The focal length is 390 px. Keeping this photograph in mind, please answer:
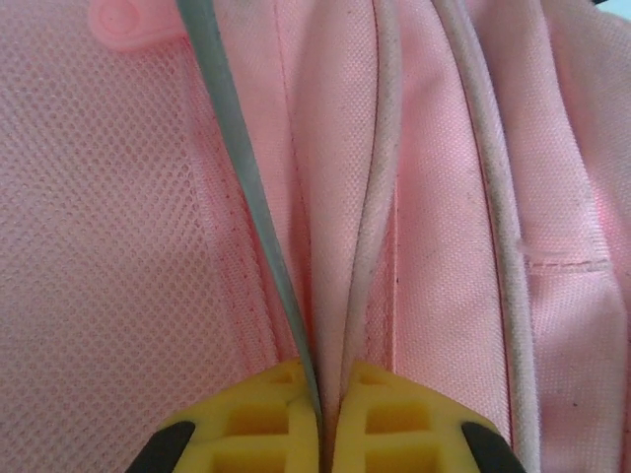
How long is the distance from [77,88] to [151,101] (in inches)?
0.86

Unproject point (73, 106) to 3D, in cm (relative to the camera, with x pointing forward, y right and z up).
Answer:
(11.4, -7.1, 3.9)

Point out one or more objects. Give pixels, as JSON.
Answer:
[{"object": "silver strip", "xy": [232, 149]}]

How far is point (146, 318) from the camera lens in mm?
107

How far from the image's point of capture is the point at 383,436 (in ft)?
0.199

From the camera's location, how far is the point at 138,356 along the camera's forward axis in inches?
4.14

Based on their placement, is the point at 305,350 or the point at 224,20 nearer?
the point at 305,350

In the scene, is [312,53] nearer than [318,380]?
No

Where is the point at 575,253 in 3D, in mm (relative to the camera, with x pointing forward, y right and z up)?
(116, 79, -4)

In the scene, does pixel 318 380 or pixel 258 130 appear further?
pixel 258 130

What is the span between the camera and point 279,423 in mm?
70

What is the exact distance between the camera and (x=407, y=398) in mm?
72

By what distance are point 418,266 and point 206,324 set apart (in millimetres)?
60

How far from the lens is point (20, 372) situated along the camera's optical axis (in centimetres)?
10.2

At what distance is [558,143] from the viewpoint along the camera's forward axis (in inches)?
4.74

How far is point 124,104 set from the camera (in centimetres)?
11.7

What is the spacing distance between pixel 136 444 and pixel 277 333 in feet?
0.153

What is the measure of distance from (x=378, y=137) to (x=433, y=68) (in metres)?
0.041
